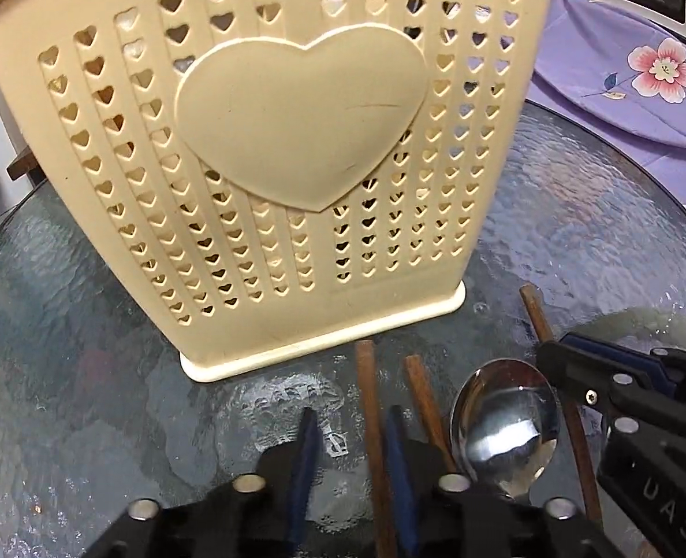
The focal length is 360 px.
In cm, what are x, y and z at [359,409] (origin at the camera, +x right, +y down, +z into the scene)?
(0.6, 5.0, 12.9)

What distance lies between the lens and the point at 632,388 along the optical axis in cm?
7.6

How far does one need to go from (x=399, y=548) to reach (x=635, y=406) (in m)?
0.09

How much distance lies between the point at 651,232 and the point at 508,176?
13.5cm

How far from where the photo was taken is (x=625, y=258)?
0.19 metres

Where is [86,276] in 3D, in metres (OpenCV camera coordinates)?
(-0.173, -0.008, 0.194)

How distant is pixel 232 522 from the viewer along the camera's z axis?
5.8cm

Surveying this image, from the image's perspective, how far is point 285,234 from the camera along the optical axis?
3.90 inches

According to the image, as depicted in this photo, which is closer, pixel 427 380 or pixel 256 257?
pixel 256 257

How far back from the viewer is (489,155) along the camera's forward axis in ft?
0.32

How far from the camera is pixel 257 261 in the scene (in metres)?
0.10

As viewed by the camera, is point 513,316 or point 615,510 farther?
point 513,316

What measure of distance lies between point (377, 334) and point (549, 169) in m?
0.23

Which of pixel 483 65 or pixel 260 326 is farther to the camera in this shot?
pixel 260 326

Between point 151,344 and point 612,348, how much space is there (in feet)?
0.67

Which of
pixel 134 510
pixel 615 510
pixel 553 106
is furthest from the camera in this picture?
pixel 553 106

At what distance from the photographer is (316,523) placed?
0.10m

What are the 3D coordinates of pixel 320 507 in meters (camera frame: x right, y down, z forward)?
(-0.008, 0.078, 0.104)

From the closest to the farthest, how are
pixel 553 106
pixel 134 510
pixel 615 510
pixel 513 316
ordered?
pixel 134 510, pixel 615 510, pixel 513 316, pixel 553 106

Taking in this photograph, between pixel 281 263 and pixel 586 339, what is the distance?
0.12 m

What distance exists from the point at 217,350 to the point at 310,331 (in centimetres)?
3.8

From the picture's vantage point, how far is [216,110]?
0.07 m

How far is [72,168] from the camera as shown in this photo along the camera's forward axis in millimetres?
61
